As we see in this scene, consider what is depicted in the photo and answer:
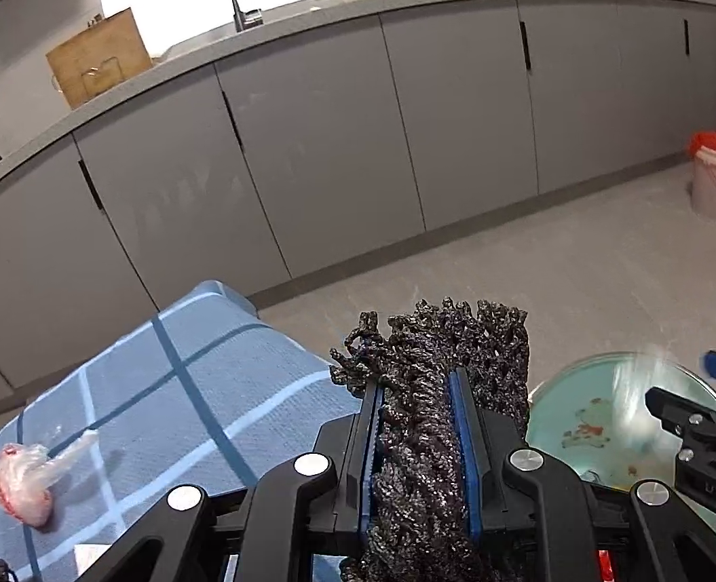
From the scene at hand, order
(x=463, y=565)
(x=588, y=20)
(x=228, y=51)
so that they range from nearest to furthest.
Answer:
(x=463, y=565)
(x=228, y=51)
(x=588, y=20)

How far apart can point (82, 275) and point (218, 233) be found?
456 mm

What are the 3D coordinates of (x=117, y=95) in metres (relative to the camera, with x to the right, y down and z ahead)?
(-0.610, -0.467, 0.826)

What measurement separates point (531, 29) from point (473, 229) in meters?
0.652

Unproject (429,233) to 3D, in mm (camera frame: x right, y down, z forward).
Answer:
(216, -176, 1247)

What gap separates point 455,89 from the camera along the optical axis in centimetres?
101.3

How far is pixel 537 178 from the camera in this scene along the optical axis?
3.981 ft

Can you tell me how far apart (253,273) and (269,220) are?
0.168 meters

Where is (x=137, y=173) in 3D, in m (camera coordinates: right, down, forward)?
(-0.581, -0.294, 0.953)

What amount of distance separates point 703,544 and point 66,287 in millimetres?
1390

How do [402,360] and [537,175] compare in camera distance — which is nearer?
[402,360]

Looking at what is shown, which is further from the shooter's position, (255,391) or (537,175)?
(537,175)

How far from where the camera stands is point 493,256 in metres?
1.181

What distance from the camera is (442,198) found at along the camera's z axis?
1.188m

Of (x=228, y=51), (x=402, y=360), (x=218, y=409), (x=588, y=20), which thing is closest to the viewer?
(x=402, y=360)

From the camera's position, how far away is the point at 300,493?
0.234 feet

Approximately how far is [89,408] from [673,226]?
4.854 ft

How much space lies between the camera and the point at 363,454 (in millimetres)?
84

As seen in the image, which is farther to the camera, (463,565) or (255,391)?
(255,391)

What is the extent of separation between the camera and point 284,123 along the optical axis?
0.979 meters

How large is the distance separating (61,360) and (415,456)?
4.967 ft

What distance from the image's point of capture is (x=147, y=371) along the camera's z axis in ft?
1.152

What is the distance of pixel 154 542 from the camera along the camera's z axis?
0.056 m
